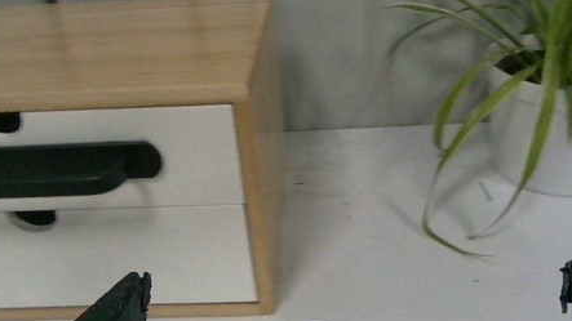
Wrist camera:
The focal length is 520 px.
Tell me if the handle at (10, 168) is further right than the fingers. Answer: nope
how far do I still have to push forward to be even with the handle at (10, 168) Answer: 218 mm
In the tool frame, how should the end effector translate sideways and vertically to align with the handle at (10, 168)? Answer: 199 mm left; 107 mm down
